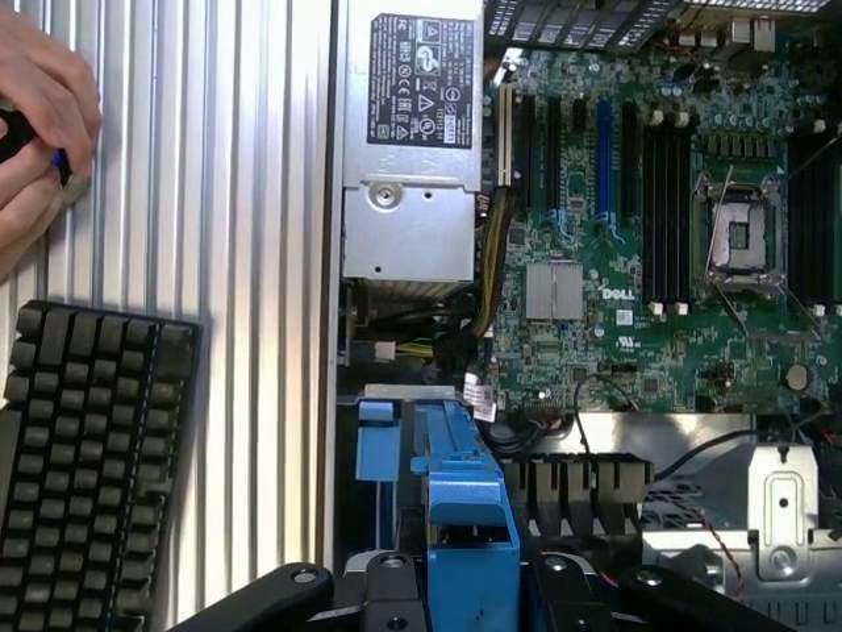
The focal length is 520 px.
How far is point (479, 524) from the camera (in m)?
0.11
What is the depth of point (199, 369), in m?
0.40
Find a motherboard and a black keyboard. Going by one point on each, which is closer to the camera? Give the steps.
Motherboard: at (674, 262), depth ≈ 40.1 cm
Black keyboard: at (100, 381), depth ≈ 35.9 cm
Depths: 35.9 < 40.1
Closer: black keyboard
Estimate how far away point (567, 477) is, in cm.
31.9
